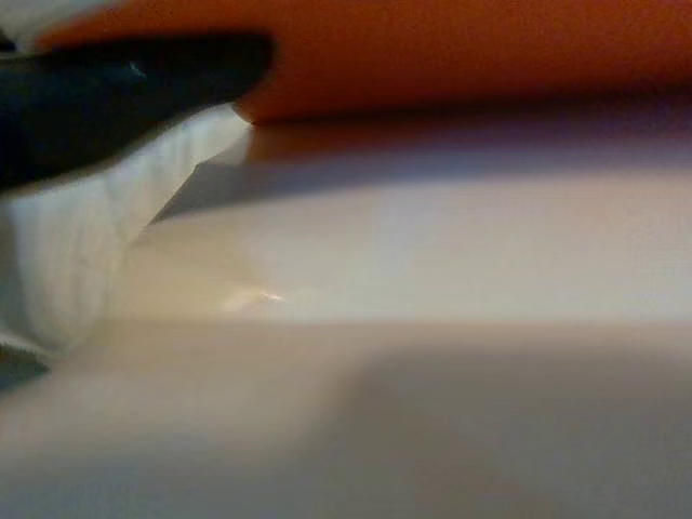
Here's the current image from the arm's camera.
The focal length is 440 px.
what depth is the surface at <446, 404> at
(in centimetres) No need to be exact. 10 centimetres
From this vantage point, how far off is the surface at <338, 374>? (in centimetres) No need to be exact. 11 centimetres
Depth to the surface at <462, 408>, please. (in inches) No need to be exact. 4 inches
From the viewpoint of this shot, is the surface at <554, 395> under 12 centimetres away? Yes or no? yes
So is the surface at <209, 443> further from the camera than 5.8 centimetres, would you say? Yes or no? yes
